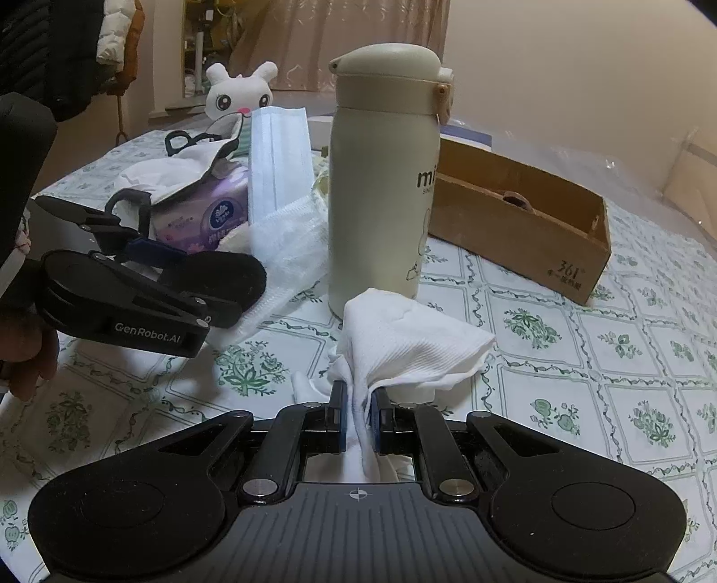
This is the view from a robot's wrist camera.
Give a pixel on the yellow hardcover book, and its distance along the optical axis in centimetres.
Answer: not in view
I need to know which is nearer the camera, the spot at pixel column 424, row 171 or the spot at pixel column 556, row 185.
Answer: spot at pixel column 424, row 171
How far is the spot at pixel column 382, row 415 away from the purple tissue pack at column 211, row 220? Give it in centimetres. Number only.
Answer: 24.5
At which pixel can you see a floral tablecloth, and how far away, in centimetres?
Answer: column 605, row 381, 20.2 centimeters
